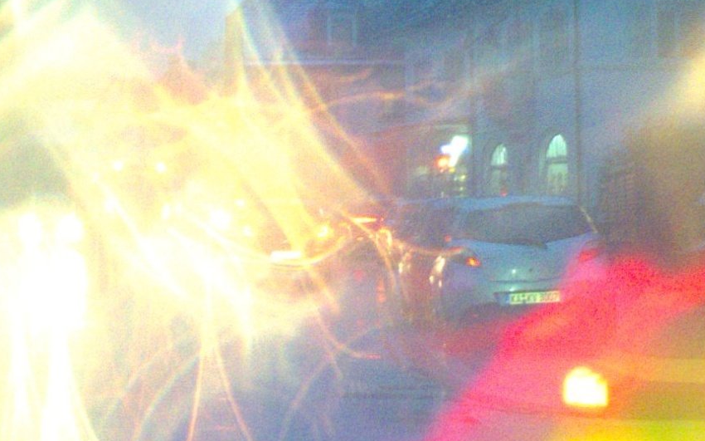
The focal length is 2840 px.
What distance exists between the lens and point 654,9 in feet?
249

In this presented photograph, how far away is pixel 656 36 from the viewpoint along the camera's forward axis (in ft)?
249

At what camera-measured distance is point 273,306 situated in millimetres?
49232

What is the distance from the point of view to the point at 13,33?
6373 cm

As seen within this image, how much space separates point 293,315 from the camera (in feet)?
162

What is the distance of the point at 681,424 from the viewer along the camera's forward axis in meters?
7.72

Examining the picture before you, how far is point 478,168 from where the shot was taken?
27.0 m

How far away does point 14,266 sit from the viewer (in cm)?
4560
